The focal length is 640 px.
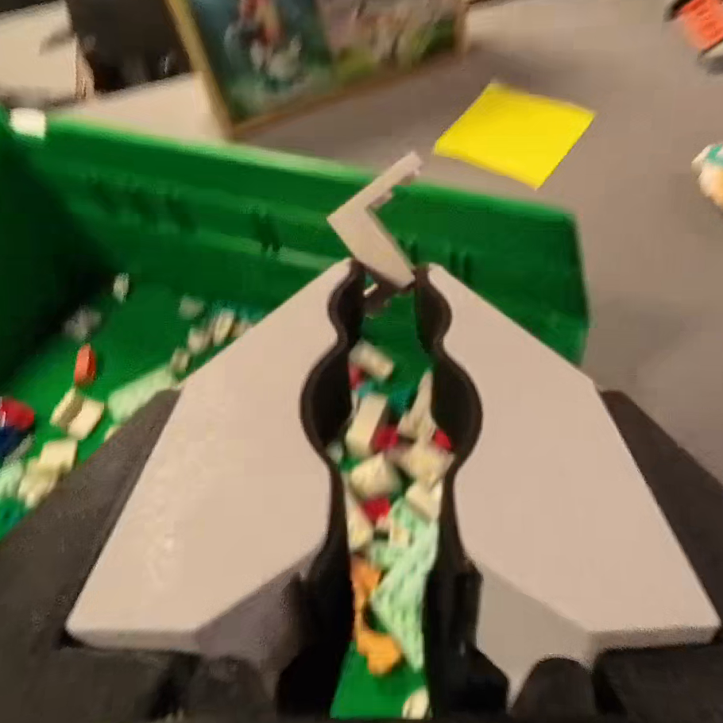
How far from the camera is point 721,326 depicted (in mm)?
307

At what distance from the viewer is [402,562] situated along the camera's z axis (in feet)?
0.836

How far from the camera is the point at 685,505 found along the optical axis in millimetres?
76

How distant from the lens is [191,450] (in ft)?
0.285

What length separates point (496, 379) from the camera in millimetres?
98

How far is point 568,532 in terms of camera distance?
7.4 cm

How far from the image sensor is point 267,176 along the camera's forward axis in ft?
0.893

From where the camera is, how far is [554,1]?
1.640ft

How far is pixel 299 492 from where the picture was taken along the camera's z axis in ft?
0.264
